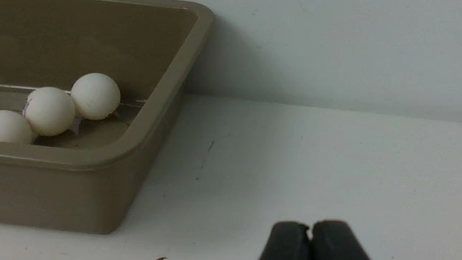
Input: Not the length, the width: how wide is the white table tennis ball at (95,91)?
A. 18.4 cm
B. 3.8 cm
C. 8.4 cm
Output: B
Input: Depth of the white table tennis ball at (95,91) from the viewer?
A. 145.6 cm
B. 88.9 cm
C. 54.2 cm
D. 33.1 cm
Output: C
